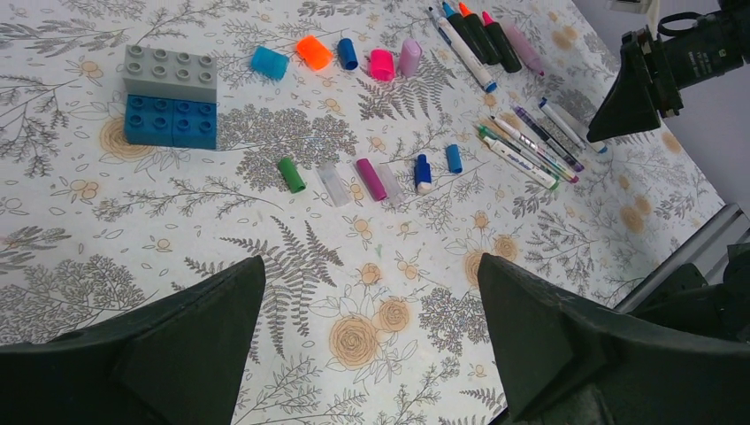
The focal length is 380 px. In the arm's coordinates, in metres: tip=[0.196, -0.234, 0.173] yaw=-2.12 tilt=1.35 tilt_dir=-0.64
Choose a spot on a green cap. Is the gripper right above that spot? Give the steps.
Green cap: pixel (287, 168)
Where the gripper would land: (294, 330)
Error right in the picture ≈ -0.021 m
Error up in the picture ≈ 0.132 m
Picture right, in the arm's axes = (cos(yaw), sin(yaw)) = (cos(-2.12), sin(-2.12)) = (-0.522, -0.853)
Picture up, in the arm's axes = (-sin(yaw), cos(yaw)) = (0.853, -0.522)
Move = error right · picture right + error up · picture up = -0.021 · (-0.522, -0.853) + 0.132 · (0.853, -0.522) = (0.124, -0.051) m
Target = tip + move = (0.196, -0.234) + (0.124, -0.051) = (0.320, -0.285) m
Length of the move = √(0.124² + (-0.051)²) = 0.134 m
Lined up (within 0.02 m)? 0.134 ≥ 0.02, so no
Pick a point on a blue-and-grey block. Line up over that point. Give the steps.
Blue-and-grey block: pixel (164, 74)
Where the gripper would land: (294, 330)
Error right in the picture ≈ -0.123 m
Error up in the picture ≈ 0.169 m
Picture right, in the arm's axes = (cos(yaw), sin(yaw)) = (cos(-2.12), sin(-2.12)) = (-0.522, -0.853)
Picture up, in the arm's axes = (-sin(yaw), cos(yaw)) = (0.853, -0.522)
Move = error right · picture right + error up · picture up = -0.123 · (-0.522, -0.853) + 0.169 · (0.853, -0.522) = (0.208, 0.017) m
Target = tip + move = (0.196, -0.234) + (0.208, 0.017) = (0.404, -0.217) m
Length of the move = √(0.208² + 0.017²) = 0.209 m
Lined up before moving (within 0.02 m)? 0.209 ≥ 0.02, so no
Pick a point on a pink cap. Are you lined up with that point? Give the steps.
Pink cap: pixel (381, 57)
Where the gripper would land: (294, 330)
Error right in the picture ≈ 0.061 m
Error up in the picture ≈ 0.289 m
Picture right, in the arm's axes = (cos(yaw), sin(yaw)) = (cos(-2.12), sin(-2.12)) = (-0.522, -0.853)
Picture up, in the arm's axes = (-sin(yaw), cos(yaw)) = (0.853, -0.522)
Move = error right · picture right + error up · picture up = 0.061 · (-0.522, -0.853) + 0.289 · (0.853, -0.522) = (0.215, -0.203) m
Target = tip + move = (0.196, -0.234) + (0.215, -0.203) = (0.411, -0.437) m
Length of the move = √(0.215² + (-0.203)²) = 0.296 m
Lined up (within 0.02 m)? 0.296 ≥ 0.02, so no
